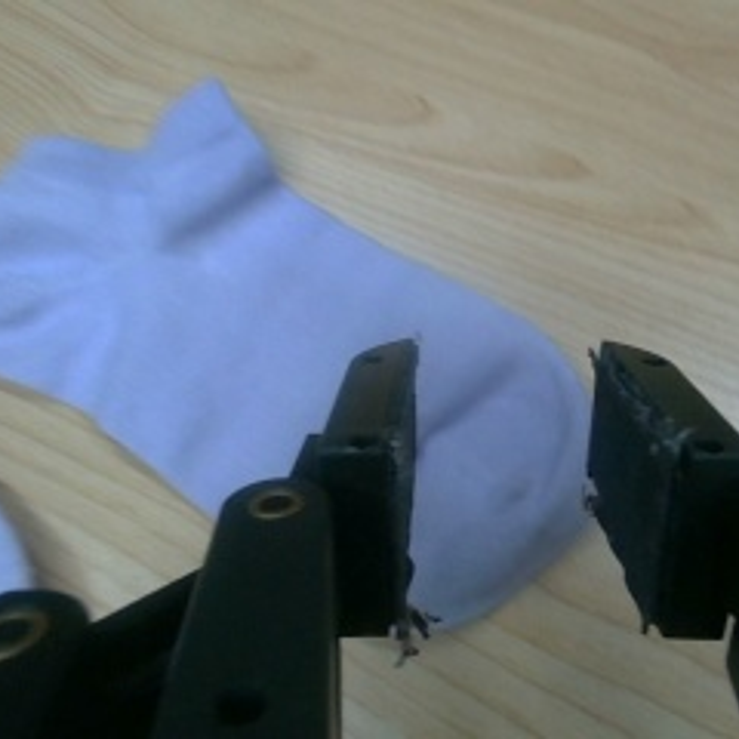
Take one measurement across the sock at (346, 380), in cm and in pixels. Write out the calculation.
Physical size: about 18.7 cm
Edge pixels: (7, 172), (579, 523)
Size in the image = sqrt((579 - 7)^2 + (523 - 172)^2) = 671 px
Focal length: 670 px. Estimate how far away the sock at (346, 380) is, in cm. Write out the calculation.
Depth = focal length * physical size / size in the image = 670 * 18.7 / 671 = 18.7 cm
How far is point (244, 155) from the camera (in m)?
0.188
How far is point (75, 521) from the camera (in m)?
0.160
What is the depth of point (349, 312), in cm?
18.0
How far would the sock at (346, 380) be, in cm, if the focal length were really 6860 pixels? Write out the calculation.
Depth = focal length * physical size / size in the image = 6860 * 18.7 / 671 = 191.2 cm
